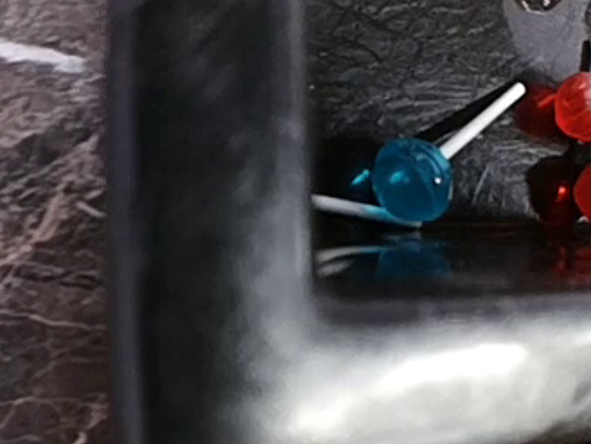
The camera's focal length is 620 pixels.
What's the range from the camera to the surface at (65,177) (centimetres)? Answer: 13.6 centimetres.
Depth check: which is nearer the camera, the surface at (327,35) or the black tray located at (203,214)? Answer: The black tray located at (203,214).
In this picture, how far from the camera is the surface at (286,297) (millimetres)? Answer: 42 millimetres.
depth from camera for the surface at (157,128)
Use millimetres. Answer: 41 millimetres.
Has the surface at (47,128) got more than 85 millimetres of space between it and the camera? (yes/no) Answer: Yes.
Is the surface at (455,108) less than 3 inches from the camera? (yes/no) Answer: No.
